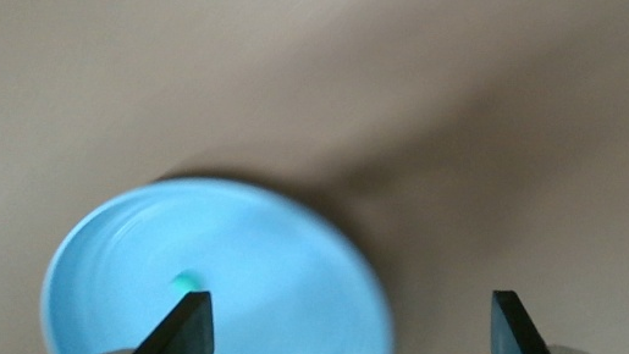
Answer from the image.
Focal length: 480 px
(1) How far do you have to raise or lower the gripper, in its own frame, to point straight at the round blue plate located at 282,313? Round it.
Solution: The TCP, moving up or down in the gripper frame to center on the round blue plate located at 282,313, needs to go 6 centimeters down.
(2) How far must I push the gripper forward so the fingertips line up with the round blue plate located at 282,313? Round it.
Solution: The axial distance from the jaws to the round blue plate located at 282,313 is 11 centimeters.
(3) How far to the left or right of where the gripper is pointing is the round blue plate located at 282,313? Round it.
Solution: The lateral shift required before the jaws line up with the round blue plate located at 282,313 is 5 centimeters to the left.
